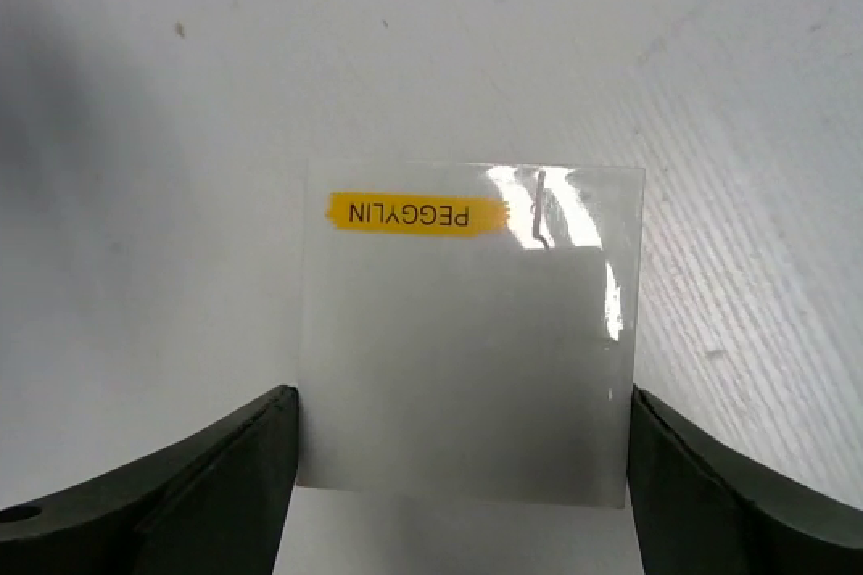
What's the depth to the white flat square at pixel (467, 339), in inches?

5.5

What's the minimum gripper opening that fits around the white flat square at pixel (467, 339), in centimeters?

7.4

